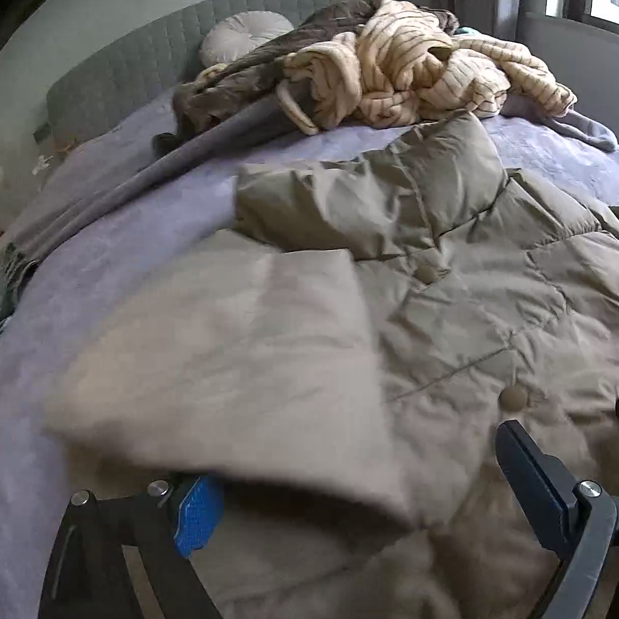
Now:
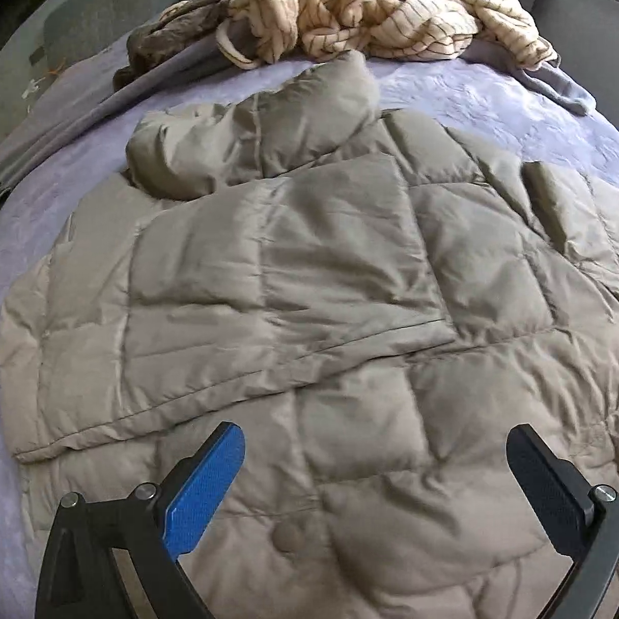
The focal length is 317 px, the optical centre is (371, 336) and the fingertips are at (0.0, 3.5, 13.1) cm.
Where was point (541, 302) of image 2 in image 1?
out of view
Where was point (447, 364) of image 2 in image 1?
out of view
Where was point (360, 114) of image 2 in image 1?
[499, 173]
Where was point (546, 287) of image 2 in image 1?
out of view
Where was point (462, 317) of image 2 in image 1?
out of view
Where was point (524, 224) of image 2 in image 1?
out of view
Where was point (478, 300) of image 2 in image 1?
out of view
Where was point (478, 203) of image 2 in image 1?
[610, 247]
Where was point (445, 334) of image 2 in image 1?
out of view
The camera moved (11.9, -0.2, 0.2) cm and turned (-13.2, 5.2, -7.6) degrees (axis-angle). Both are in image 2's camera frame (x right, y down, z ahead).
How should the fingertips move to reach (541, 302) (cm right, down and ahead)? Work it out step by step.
In image 1: out of view, so can't triangulate
Depth by eye: about 17.3 cm
Right of the camera: about 10.4 cm
Down from the camera: about -2.1 cm
From the fingertips = (right, down, depth) - fingertips = (10.4, -2.1, 17.3) - (0.0, 3.5, 13.1) = (10.4, -5.6, 4.2) cm
Between the fingers? no
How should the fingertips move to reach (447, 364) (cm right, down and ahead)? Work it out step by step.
In image 1: out of view, so can't triangulate
Depth by eye: about 15.8 cm
Right of the camera = (x - centre x) * depth / focal length = (447 - 371) * 15.8 / 317 = 3.8 cm
Down from the camera = (y - centre y) * depth / focal length = (364 - 336) * 15.8 / 317 = 1.4 cm
From the fingertips = (right, down, depth) - fingertips = (3.8, 1.4, 15.8) - (0.0, 3.5, 13.1) = (3.8, -2.1, 2.7) cm
Between the fingers? no
